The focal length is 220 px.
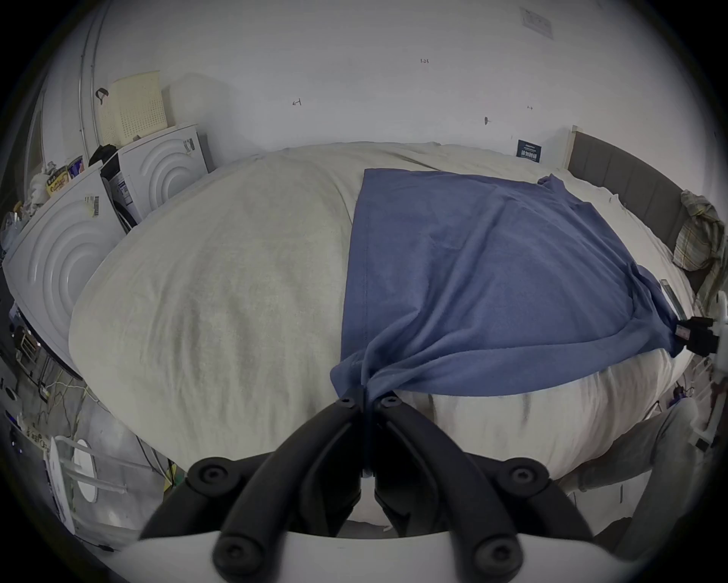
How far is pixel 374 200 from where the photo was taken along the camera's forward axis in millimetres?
320

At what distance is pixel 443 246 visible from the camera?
0.23 metres

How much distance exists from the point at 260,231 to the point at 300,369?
0.22 meters

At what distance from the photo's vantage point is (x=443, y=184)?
1.174ft

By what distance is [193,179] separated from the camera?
0.82m

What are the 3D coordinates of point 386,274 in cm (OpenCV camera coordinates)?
(2.1, -1.7, 20.7)

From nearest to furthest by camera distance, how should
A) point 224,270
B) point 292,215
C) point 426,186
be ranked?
1. point 224,270
2. point 292,215
3. point 426,186

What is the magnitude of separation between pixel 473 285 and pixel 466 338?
0.06 m

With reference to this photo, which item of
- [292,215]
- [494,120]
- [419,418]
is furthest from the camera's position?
[494,120]

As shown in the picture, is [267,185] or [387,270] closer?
[387,270]

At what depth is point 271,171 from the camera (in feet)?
1.73

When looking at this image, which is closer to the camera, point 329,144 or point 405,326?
point 405,326

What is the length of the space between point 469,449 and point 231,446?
16.7cm

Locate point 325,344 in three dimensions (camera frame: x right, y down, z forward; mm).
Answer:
(-30, 41, 164)

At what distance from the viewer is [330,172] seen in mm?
444

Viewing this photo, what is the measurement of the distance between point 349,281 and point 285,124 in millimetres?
1181

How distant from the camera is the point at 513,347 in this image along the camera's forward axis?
0.14 metres

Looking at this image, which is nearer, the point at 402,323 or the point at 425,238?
the point at 402,323

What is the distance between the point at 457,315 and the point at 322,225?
0.668ft

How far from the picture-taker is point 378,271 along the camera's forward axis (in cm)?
20.9

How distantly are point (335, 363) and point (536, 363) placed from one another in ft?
0.53

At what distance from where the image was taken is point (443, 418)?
0.12 m

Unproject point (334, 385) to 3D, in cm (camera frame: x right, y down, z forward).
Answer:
(-2.0, 6.4, 13.7)
